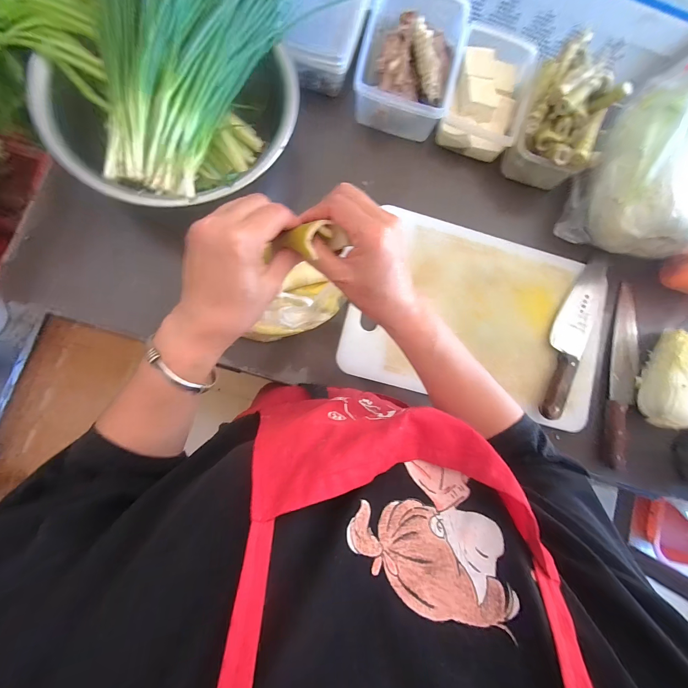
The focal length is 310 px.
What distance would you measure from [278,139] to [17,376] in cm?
142.8

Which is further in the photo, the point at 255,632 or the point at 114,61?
the point at 114,61

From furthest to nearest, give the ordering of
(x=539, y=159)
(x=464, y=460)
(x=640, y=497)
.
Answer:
(x=640, y=497)
(x=539, y=159)
(x=464, y=460)

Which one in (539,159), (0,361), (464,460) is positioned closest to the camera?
(464,460)

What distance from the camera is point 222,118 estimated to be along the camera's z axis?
0.45 m

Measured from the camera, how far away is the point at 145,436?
0.25 metres

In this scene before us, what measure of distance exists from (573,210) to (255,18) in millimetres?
579

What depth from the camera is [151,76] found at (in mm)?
387

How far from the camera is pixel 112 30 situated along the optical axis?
1.276 feet

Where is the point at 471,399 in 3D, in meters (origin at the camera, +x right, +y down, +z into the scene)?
(0.118, 0.051, 0.285)

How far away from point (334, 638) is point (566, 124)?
2.173 ft

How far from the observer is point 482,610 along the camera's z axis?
0.549 ft

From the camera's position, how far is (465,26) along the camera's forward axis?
503mm

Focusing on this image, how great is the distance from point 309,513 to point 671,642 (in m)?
0.20

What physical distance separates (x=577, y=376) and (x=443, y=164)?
1.452ft

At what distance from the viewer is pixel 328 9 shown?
0.48 meters

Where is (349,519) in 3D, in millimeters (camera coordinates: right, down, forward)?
(3, 110, 195)

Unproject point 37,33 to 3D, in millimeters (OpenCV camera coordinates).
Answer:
(-403, -407, 406)

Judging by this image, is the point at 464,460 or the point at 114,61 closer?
the point at 464,460

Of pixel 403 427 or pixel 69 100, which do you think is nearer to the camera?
pixel 403 427

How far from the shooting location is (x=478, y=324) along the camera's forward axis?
1.737 feet

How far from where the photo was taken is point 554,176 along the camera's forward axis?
537 mm

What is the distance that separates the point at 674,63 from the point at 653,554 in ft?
4.04
